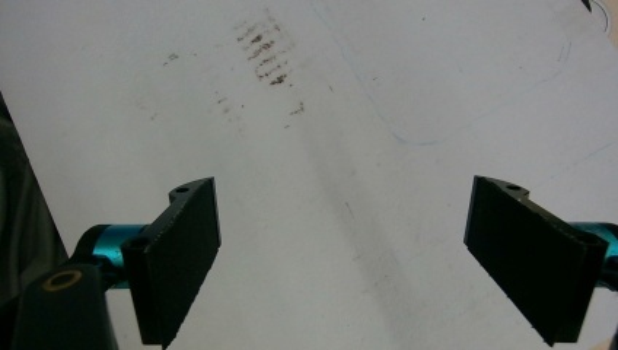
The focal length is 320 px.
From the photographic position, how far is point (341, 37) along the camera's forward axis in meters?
0.28

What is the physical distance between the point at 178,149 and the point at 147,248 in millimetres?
236

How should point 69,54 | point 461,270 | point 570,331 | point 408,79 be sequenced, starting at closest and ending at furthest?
point 570,331
point 461,270
point 408,79
point 69,54

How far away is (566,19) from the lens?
27.2 cm

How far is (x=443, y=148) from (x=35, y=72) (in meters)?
0.39

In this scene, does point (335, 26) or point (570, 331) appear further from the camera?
point (335, 26)

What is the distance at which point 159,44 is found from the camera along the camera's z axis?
295mm

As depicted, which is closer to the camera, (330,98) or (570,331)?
(570,331)

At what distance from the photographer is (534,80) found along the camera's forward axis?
267 mm

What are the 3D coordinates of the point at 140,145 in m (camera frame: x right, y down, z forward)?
(-0.151, -0.028, 0.284)

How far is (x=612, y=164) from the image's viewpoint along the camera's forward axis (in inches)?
10.06

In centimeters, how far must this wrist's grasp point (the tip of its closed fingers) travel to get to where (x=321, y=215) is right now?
15.5

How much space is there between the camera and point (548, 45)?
0.27 metres

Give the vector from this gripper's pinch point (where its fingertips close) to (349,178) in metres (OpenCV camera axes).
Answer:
(0.026, -0.006, 0.155)

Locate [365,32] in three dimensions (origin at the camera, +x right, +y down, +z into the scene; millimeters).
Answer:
(51, -128, 282)

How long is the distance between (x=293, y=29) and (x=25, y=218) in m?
0.32

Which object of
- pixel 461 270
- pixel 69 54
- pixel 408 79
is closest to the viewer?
pixel 461 270

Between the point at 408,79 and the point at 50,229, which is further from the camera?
the point at 50,229

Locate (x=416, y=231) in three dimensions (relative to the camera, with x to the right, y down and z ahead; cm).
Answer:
(8.9, 4.5, 25.9)

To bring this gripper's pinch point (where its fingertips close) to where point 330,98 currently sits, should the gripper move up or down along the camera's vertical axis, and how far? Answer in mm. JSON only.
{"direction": "up", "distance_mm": 76}

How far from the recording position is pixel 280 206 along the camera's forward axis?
26.9 centimetres

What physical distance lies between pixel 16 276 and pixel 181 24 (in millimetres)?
284

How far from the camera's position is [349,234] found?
0.859 ft

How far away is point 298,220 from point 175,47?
19.7 cm

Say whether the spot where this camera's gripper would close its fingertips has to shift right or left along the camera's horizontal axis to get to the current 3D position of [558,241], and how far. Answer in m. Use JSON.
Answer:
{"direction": "right", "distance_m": 0.045}

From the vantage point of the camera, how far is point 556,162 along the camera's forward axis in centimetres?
25.8

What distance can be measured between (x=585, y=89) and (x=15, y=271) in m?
0.54
